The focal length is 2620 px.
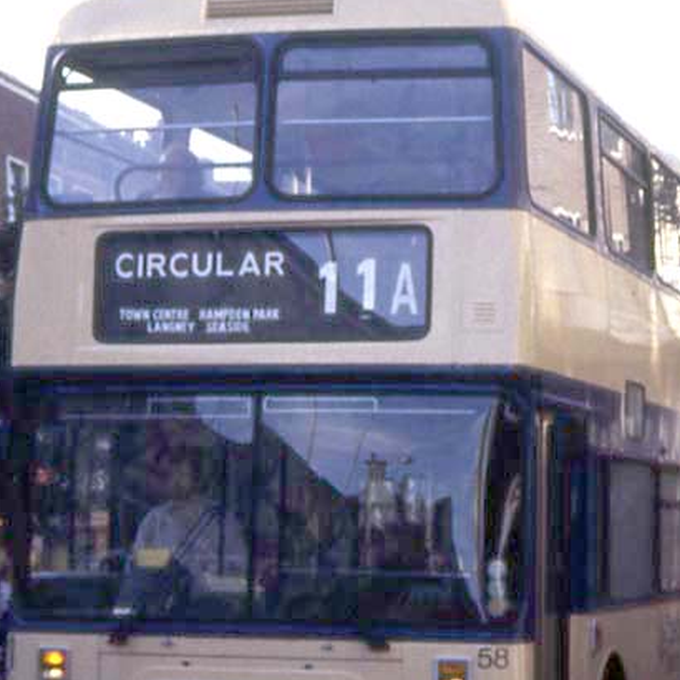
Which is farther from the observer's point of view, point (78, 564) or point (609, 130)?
point (609, 130)

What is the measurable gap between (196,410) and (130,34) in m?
1.89

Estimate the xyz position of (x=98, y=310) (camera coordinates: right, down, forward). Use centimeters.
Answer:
(-110, -13, 1199)

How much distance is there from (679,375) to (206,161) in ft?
16.6

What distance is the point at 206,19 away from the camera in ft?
40.2

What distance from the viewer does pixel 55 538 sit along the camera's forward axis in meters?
11.8

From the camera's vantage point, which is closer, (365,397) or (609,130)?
(365,397)

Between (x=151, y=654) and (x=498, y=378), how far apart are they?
1972 millimetres

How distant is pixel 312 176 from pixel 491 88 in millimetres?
896

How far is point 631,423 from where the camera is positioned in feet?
46.8

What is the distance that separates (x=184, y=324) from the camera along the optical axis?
1184 centimetres

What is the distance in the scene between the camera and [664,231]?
16.0m

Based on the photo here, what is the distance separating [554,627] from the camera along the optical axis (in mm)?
12143

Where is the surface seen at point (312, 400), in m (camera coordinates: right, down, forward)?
(-0.12, 0.27, 11.57)

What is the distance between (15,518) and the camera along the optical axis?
11896 millimetres

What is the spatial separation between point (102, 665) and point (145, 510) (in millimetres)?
736

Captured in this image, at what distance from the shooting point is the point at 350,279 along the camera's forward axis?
1166 cm

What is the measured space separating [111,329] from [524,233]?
1.93m

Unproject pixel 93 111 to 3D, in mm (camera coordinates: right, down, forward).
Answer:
(-1149, -1064, 12304)

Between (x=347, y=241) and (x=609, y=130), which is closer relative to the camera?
(x=347, y=241)

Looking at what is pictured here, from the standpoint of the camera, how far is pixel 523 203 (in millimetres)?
11675
